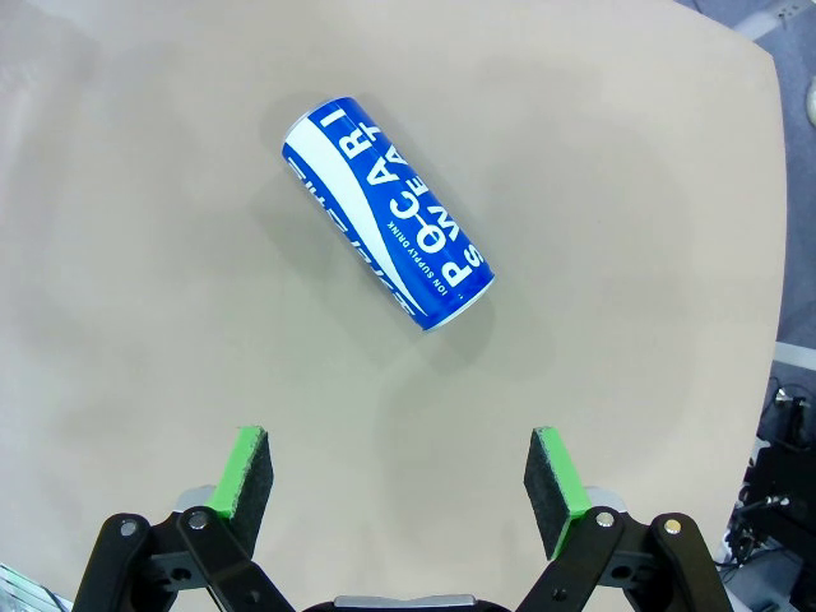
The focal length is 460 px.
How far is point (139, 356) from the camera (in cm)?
27.6
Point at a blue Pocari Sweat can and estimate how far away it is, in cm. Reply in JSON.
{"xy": [385, 218], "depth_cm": 22.8}
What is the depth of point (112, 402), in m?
0.278
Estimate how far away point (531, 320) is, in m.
0.284
